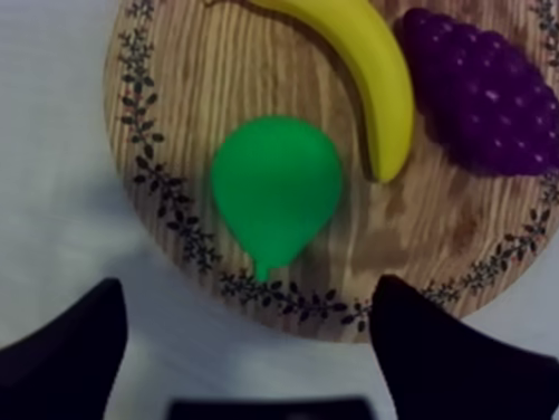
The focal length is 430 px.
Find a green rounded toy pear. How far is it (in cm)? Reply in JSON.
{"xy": [276, 165], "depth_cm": 20.6}
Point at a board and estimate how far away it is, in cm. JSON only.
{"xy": [215, 65], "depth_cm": 24.9}
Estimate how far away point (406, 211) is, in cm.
25.9
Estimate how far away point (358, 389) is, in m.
0.289
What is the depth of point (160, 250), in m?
0.279
